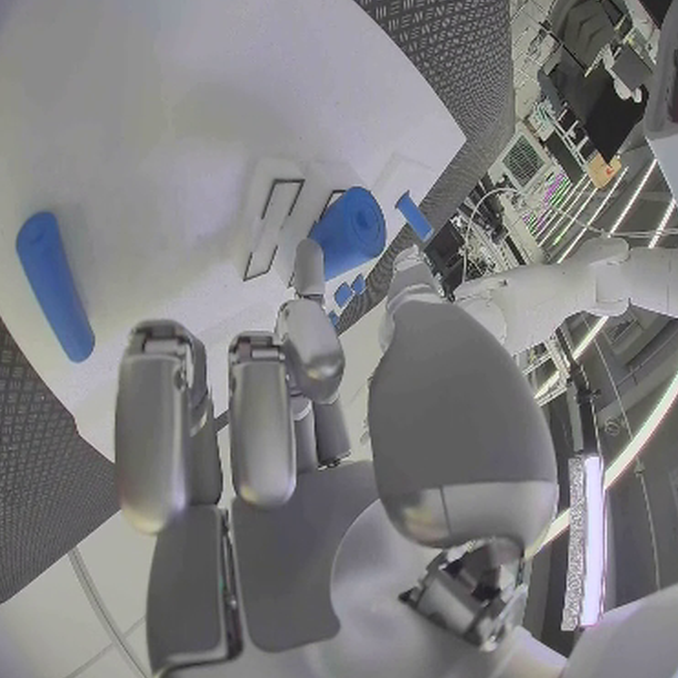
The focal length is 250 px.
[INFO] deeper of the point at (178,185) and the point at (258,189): The point at (258,189).
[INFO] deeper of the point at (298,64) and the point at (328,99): The point at (328,99).
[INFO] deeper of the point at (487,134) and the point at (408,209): The point at (487,134).
